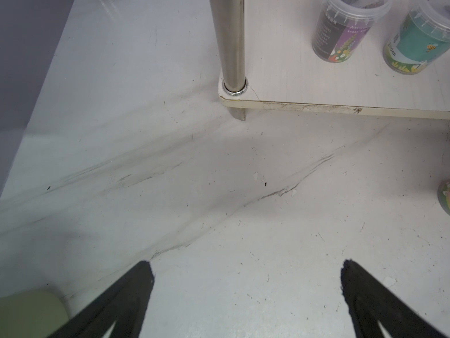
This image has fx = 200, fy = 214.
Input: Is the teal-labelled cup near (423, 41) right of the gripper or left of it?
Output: Right!
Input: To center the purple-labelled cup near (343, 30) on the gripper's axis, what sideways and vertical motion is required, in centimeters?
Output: The gripper should go 9.9 centimeters to the right and 11.1 centimeters up.
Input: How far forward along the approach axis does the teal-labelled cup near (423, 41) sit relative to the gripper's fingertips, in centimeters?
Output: 17.0 centimeters.
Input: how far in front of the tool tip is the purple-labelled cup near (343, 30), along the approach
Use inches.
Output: Looks like 7.0 inches.
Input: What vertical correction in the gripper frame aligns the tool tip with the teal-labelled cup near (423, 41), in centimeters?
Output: The up/down offset of the teal-labelled cup near (423, 41) from the tool axis, in the tool frame, is 10.1 centimeters up.
